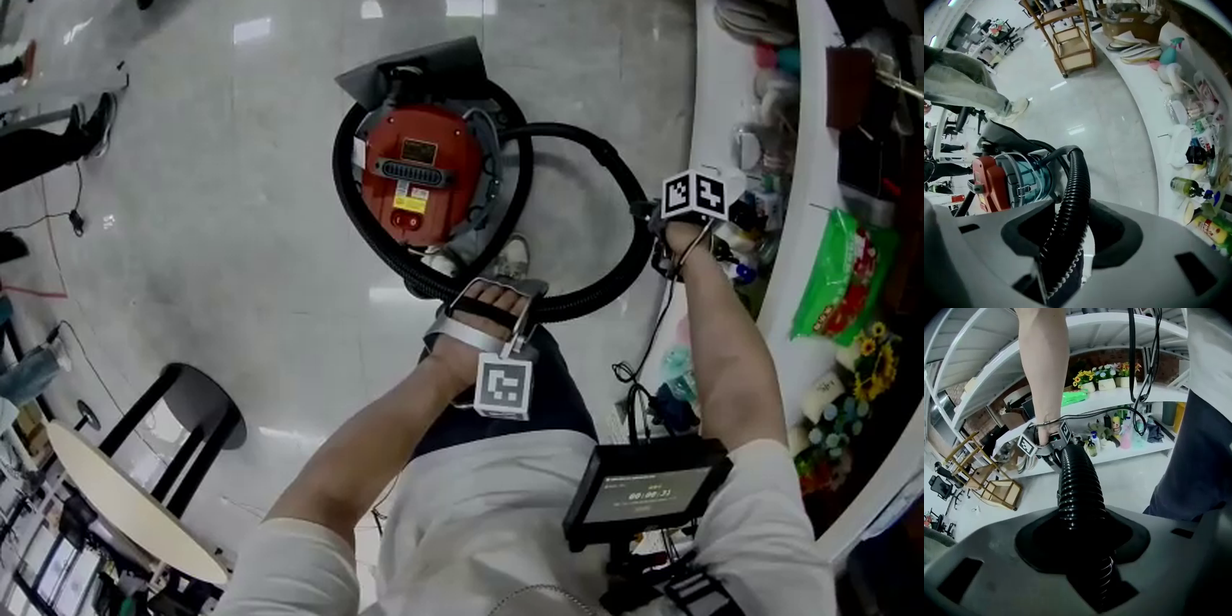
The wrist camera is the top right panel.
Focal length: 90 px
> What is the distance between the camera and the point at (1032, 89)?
Around 73.8 cm.
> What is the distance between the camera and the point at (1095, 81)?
Around 56.8 cm.
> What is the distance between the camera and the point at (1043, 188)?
Around 44.2 cm.
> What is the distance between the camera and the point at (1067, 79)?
Around 63.3 cm.
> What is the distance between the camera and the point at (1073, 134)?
Around 59.2 cm.
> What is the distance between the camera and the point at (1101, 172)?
Around 52.7 cm.
